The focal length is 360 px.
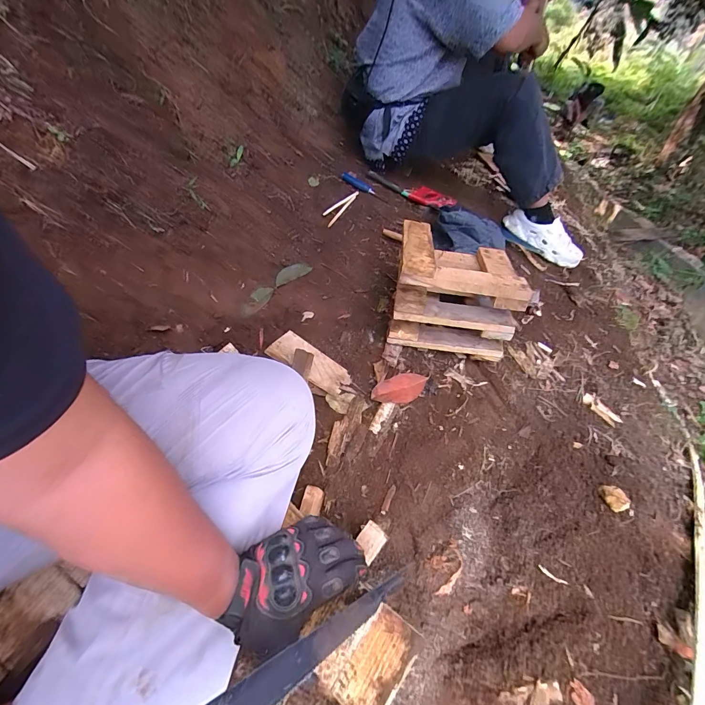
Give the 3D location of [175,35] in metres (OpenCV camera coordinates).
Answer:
(-0.426, -0.763, 0.873)

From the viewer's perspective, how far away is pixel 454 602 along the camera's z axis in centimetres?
51.3

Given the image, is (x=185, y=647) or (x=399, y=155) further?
(x=399, y=155)

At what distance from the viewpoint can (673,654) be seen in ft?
1.76

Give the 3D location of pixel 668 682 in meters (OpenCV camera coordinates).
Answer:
(0.439, 0.459, 0.505)

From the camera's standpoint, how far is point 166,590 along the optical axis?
329 mm

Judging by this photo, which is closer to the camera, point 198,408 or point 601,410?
point 198,408

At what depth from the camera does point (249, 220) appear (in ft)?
3.08

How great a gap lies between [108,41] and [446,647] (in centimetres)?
125.4

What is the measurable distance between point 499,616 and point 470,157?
4.963 ft

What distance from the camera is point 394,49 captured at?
1.06 metres

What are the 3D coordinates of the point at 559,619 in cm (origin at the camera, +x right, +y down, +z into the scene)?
(29.2, 37.6, 51.0)

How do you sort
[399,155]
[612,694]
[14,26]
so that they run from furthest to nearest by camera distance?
1. [399,155]
2. [14,26]
3. [612,694]

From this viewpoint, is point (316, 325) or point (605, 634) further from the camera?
point (316, 325)

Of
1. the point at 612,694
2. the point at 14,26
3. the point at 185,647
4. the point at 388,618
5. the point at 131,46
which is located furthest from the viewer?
the point at 131,46

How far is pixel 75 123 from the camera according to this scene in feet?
2.32

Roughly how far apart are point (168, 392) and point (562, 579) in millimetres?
615

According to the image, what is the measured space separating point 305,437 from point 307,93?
1.40 m

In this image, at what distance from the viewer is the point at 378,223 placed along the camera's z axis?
1112 millimetres

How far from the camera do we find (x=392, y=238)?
3.459ft

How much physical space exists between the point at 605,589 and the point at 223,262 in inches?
36.69

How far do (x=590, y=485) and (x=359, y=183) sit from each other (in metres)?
1.06

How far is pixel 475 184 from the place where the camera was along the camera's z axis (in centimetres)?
136.6
